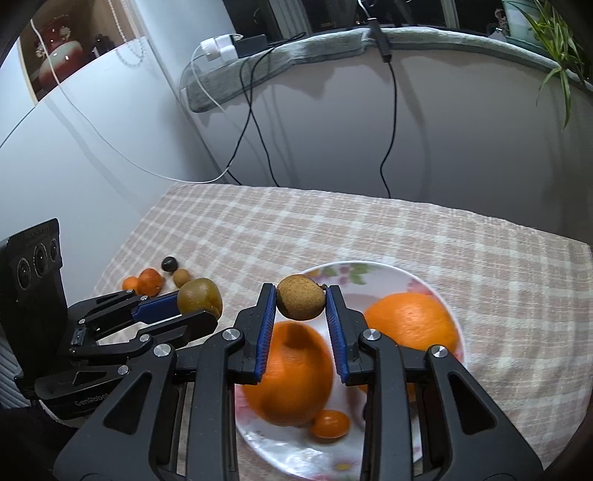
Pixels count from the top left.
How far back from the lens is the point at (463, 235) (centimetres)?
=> roughly 19.6 cm
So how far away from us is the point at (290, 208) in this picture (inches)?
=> roughly 11.8 in
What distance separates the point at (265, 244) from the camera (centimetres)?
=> roughly 27.2 cm
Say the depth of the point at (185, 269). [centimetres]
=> roughly 26.4 cm
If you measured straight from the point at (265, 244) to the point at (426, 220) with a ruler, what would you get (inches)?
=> roughly 7.4 in
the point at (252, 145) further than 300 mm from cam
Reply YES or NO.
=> YES
